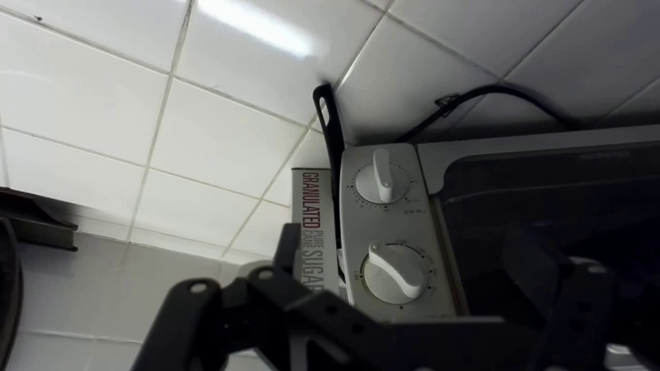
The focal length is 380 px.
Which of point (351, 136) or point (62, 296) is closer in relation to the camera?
point (351, 136)

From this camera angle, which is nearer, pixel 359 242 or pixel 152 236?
pixel 359 242

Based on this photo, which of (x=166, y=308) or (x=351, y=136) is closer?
(x=166, y=308)

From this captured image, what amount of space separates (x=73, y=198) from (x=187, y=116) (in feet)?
0.602

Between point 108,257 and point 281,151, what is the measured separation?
259 mm

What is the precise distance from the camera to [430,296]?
0.230 meters

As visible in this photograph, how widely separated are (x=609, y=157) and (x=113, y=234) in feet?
1.671

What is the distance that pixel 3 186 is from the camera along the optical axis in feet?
1.227

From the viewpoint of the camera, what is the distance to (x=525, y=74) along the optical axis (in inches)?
11.54

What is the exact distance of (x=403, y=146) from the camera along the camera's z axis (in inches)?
11.76

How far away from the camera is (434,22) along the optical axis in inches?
10.09

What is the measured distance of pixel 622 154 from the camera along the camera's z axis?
0.309 meters

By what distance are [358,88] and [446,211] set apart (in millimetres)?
116

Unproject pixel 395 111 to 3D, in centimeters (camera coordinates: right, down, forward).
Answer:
(5.3, -6.4, 31.6)

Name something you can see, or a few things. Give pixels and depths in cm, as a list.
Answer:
- sugar box (314, 226): 32.0 cm
- black handle (329, 116): 30.6 cm
- top knob (395, 273): 22.7 cm

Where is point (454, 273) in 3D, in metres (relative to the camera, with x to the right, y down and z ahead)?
(0.078, 0.054, 0.239)

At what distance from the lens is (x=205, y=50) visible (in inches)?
10.48

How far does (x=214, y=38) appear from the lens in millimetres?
260
